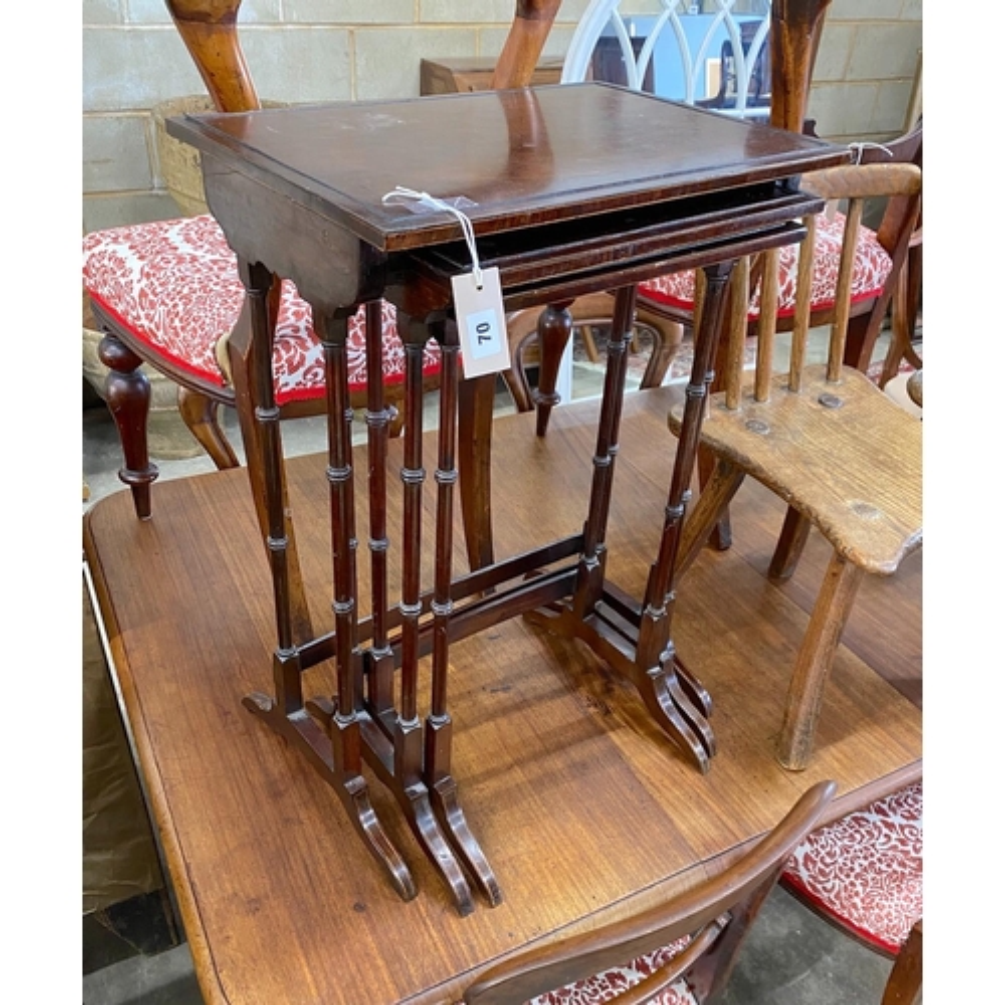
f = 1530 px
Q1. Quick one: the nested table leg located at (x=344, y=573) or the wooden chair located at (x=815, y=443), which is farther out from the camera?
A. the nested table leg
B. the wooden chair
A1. B.

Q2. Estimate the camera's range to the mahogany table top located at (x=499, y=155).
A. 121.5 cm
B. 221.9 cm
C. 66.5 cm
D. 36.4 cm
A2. A.

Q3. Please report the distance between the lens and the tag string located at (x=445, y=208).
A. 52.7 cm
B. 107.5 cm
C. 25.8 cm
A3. B.

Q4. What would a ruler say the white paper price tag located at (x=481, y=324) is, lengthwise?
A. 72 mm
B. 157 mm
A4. A.

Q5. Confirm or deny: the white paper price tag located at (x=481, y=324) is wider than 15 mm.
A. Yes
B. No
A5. A.

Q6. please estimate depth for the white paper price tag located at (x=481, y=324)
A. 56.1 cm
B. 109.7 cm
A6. B.

